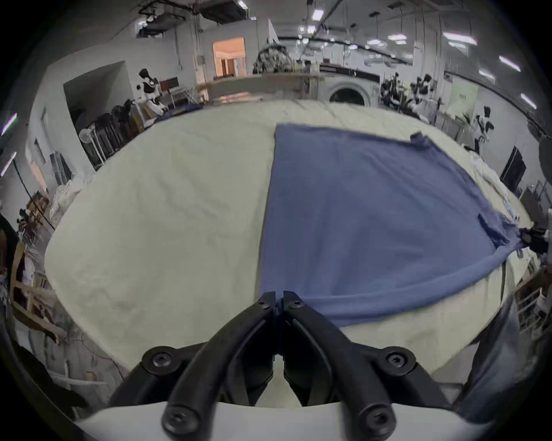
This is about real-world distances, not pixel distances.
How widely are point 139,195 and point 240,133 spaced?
291 mm

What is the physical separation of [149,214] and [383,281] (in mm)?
342

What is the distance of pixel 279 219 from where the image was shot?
0.209 metres

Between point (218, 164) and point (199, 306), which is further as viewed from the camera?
point (218, 164)

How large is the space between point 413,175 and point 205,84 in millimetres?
1005

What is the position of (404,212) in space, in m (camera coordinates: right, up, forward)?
(0.208, 0.014, 0.214)

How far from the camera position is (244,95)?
821 millimetres

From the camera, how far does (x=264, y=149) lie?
325 millimetres

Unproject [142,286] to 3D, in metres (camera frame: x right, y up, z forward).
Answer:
(-0.168, -0.082, 0.150)

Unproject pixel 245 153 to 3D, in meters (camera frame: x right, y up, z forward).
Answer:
(-0.064, 0.138, 0.315)

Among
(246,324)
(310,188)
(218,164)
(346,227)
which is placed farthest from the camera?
(218,164)

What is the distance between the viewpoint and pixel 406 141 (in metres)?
0.364

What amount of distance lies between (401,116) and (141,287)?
1.308 m

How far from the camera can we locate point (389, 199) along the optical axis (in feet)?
0.764

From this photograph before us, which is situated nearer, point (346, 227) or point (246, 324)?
point (246, 324)

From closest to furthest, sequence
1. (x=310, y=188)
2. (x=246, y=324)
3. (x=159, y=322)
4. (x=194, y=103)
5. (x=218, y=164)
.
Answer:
(x=246, y=324) → (x=159, y=322) → (x=310, y=188) → (x=218, y=164) → (x=194, y=103)

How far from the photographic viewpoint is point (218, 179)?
0.265m

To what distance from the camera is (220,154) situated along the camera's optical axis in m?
0.320

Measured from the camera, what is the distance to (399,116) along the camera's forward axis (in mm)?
683

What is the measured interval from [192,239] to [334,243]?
6.95 inches

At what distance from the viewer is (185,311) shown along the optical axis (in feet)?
0.458

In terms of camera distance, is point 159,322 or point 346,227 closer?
point 159,322

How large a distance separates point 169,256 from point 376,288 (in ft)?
0.799
